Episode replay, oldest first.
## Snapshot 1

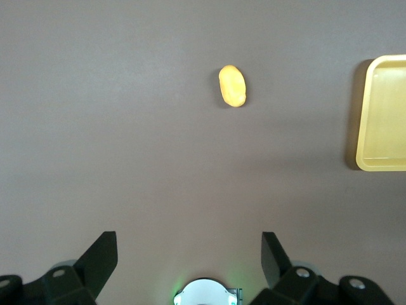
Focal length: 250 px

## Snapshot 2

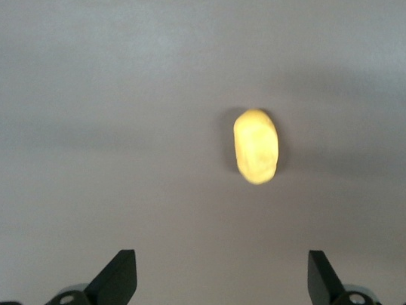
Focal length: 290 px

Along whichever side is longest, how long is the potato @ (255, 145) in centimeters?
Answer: 9.3 cm.
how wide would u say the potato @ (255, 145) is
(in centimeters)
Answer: 5.3 cm.
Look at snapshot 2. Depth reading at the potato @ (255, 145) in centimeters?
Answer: 34.1 cm.
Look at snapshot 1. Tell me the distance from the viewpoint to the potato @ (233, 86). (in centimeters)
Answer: 53.5 cm.
